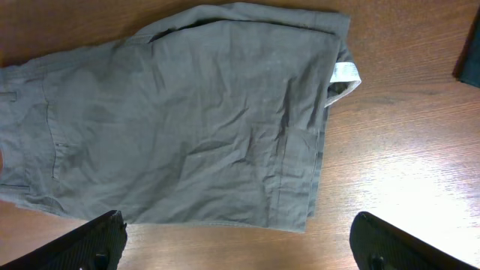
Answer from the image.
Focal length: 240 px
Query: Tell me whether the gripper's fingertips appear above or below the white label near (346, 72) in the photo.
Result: The gripper's fingertips appear below the white label near (346, 72) in the photo.
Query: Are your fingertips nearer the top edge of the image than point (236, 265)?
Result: Yes.
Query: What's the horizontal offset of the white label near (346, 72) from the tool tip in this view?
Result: 13.9 cm to the right.
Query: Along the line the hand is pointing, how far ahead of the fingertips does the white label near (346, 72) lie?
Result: Something like 24.9 cm.
